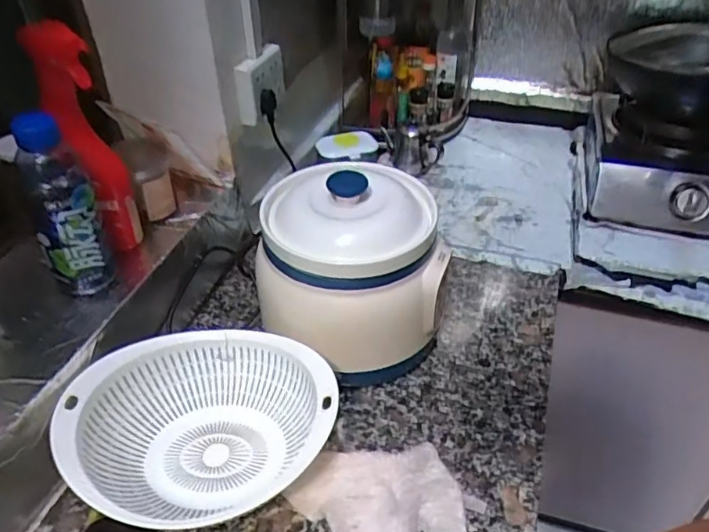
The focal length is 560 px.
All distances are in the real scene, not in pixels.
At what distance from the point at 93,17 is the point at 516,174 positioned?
2.604 feet

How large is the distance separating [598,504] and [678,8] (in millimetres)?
1004

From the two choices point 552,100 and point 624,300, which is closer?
point 624,300

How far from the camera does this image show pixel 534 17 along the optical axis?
120.8cm

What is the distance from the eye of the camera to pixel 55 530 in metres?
0.574

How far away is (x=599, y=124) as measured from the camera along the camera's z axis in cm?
109.7

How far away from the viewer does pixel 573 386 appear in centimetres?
102.3

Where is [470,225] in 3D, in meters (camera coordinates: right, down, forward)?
(0.208, -0.072, 1.008)

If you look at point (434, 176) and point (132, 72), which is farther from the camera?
point (434, 176)

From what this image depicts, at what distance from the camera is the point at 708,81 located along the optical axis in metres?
0.810

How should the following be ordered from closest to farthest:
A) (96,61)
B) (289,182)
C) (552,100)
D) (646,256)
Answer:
(289,182), (96,61), (646,256), (552,100)

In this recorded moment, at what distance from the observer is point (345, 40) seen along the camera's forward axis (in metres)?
1.103

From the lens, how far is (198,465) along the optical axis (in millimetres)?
617

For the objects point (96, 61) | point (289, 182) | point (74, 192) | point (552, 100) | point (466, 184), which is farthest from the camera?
point (552, 100)

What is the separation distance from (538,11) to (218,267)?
2.792ft

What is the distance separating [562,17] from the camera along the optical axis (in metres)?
1.142

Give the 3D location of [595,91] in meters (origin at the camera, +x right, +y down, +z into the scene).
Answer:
(0.491, -0.357, 1.149)

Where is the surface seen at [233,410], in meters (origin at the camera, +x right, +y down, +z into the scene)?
(-0.144, 0.172, 0.670)

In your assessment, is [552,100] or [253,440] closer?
[253,440]

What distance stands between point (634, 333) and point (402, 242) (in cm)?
50.3

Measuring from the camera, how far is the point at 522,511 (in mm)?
583

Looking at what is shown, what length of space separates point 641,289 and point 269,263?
565 millimetres

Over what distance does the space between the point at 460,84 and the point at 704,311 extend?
0.707 meters
